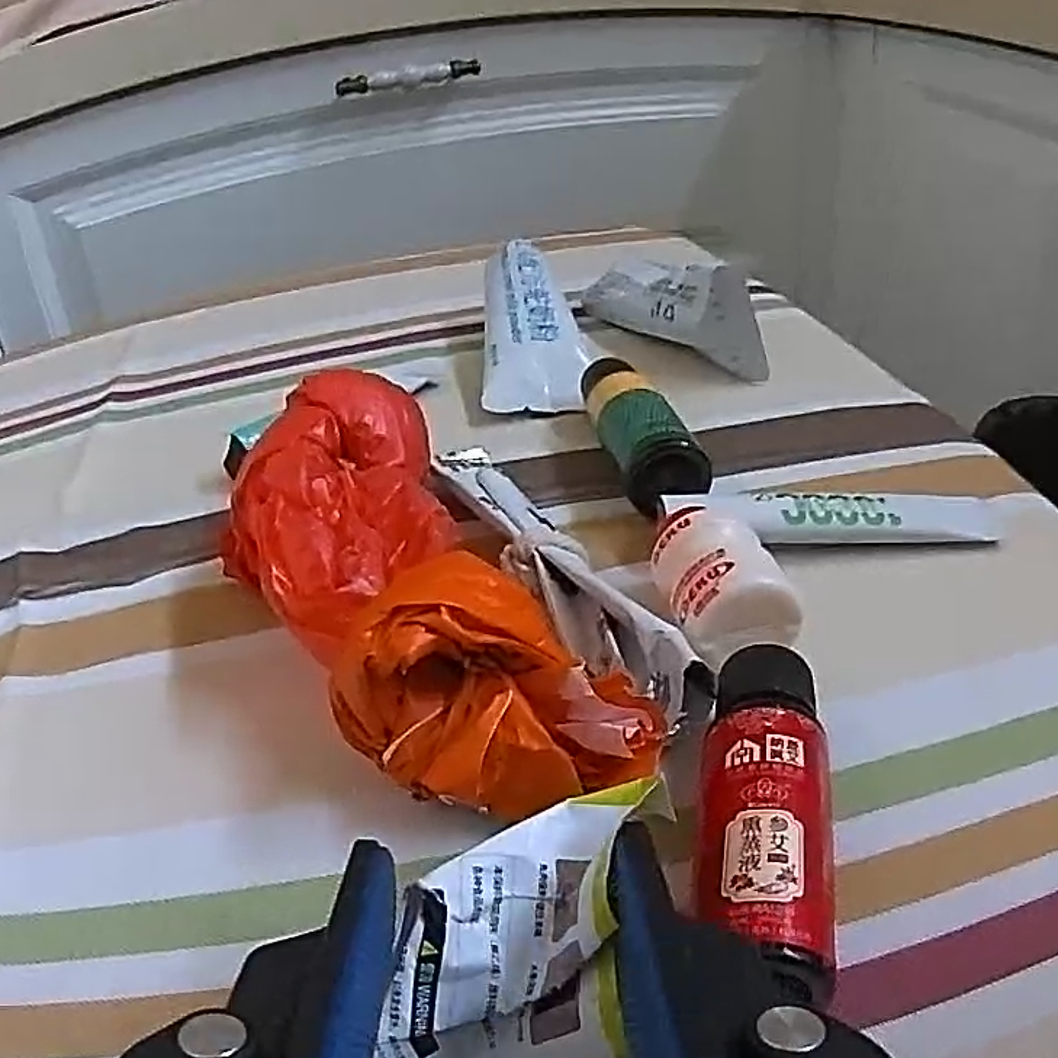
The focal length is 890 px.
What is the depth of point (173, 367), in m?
0.37
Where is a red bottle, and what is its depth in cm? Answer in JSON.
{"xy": [762, 838], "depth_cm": 13.0}
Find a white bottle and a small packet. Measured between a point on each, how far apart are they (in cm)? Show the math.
White bottle: pixel (722, 582), depth ≈ 17.6 cm
Small packet: pixel (537, 353), depth ≈ 29.7 cm
Offset across the image ≈ 9.4 cm
Depth offset = 29.7 - 17.6 = 12.1 cm
Straight-line distance = √(offset across the image² + depth offset²) = √(9.4² + 12.1²) = 15.3 cm
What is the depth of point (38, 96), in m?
0.53
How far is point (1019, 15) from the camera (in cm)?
43.9
